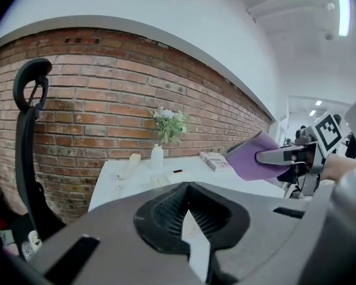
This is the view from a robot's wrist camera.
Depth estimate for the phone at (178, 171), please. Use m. 0.361 metres.
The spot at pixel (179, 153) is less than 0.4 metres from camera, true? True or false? False.
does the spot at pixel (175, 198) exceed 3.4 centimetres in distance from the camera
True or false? True.
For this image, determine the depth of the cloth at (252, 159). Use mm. Looks like 179 millimetres.
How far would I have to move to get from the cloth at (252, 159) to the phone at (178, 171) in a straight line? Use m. That's roughly 0.256 metres.
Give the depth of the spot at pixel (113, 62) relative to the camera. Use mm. Roughly 341 millimetres from the viewpoint.
